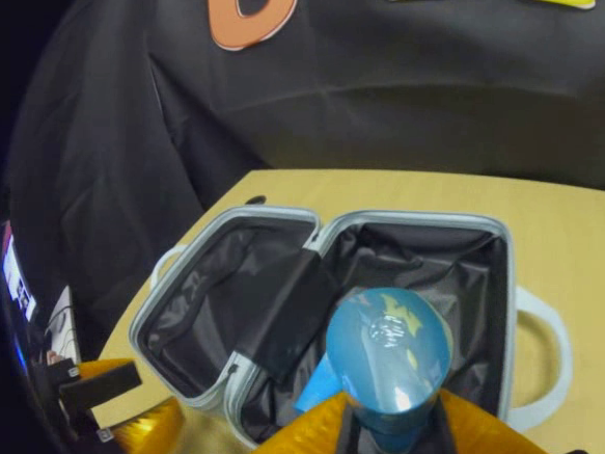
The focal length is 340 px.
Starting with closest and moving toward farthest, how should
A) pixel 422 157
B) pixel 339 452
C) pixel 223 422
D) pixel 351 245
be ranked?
pixel 339 452 < pixel 223 422 < pixel 351 245 < pixel 422 157

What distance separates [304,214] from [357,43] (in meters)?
0.396

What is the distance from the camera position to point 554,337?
286 mm

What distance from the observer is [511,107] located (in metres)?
0.517

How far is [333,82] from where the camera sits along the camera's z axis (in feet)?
2.158

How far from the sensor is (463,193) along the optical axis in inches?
22.00

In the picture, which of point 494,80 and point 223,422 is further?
point 494,80

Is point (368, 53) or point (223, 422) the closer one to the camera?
point (223, 422)

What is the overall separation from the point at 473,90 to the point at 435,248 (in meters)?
0.381

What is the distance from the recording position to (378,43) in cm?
55.2

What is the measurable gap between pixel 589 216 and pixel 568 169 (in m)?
0.178

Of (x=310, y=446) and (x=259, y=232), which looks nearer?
(x=310, y=446)

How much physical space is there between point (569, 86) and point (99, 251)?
114.4 centimetres

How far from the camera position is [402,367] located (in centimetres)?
8.1

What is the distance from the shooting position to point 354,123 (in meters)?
0.705

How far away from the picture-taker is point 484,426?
82 mm

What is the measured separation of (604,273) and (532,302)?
0.136 meters

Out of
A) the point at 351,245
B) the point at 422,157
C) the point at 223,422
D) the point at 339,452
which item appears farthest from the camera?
the point at 422,157

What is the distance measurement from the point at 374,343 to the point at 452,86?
0.630m

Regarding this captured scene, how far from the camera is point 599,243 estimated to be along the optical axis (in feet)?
1.162

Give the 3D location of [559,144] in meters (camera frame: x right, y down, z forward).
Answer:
(0.472, -0.200, 0.500)

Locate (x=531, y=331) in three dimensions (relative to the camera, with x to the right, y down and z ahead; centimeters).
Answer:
(25.6, 13.2, 30.5)

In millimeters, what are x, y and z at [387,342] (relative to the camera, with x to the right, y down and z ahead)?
(22, 35, 85)
